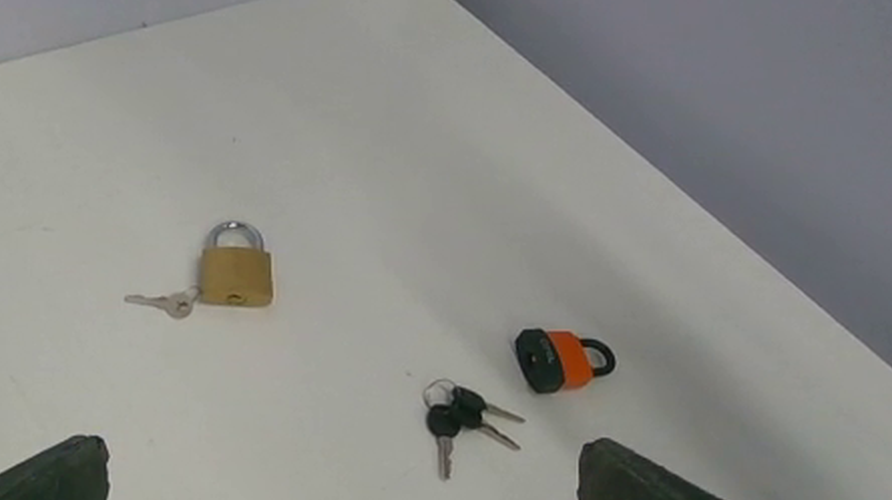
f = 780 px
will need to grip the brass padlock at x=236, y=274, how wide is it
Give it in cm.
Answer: 4.6 cm
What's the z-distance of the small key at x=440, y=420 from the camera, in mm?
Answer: The depth is 510 mm.
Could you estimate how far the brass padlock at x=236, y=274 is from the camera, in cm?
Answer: The camera is 53.0 cm from the brass padlock at x=236, y=274.
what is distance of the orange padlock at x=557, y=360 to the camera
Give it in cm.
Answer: 53.7 cm or so.
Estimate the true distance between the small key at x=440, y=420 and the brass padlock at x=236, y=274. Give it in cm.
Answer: Best guess: 16.9 cm.
